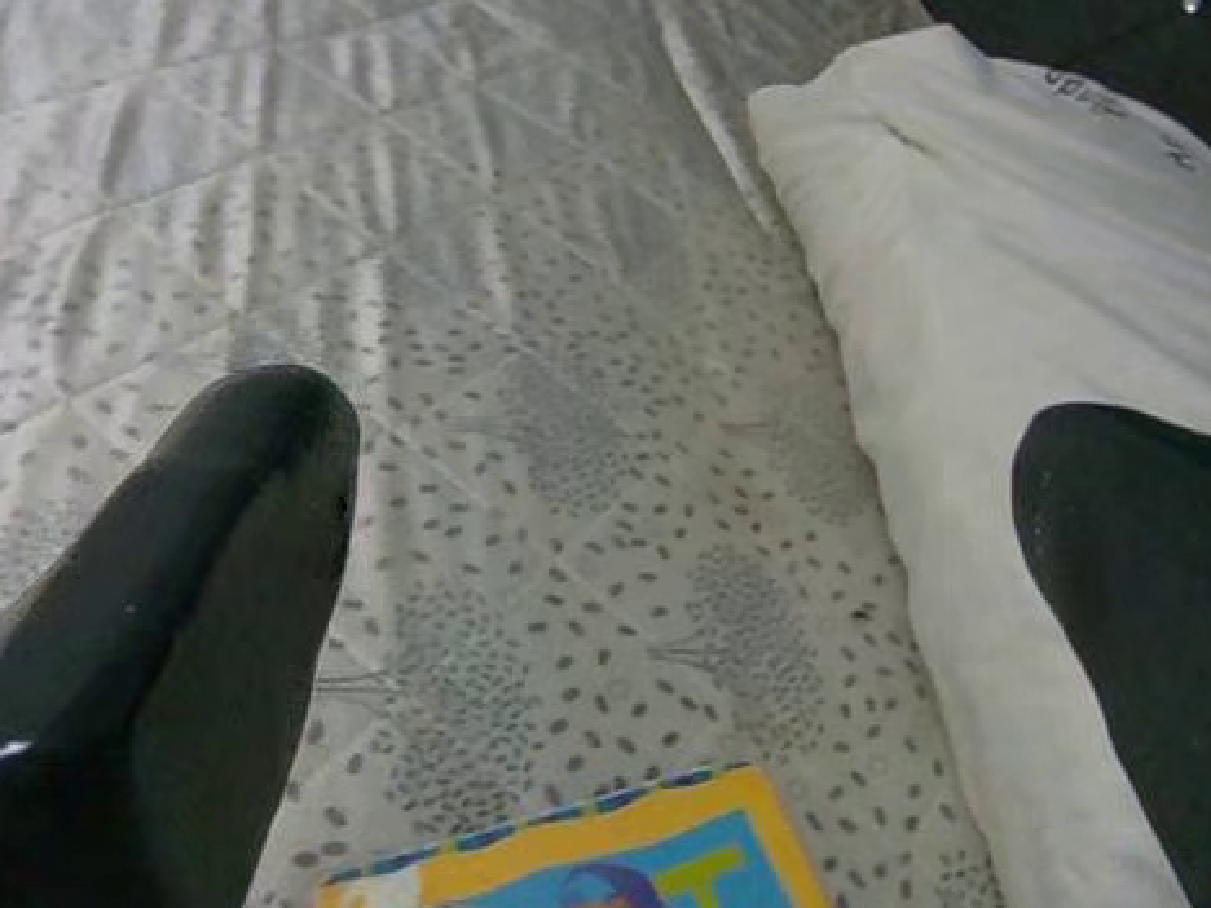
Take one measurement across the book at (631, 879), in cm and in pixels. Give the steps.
Actual size ≈ 18.9 cm
Edge pixels: (327, 879), (816, 879)
Size in the image = 816 − 327 = 489 px
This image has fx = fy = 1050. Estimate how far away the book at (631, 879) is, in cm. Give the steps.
Depth = focal length × actual size / size in the image = 1050 × 18.9 / 489 = 40.6 cm
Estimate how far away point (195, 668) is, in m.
0.065
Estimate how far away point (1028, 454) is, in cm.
10.4
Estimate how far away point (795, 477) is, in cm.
58.6
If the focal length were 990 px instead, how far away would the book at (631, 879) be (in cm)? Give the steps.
Depth = focal length × actual size / size in the image = 990 × 18.9 / 489 = 38.3 cm
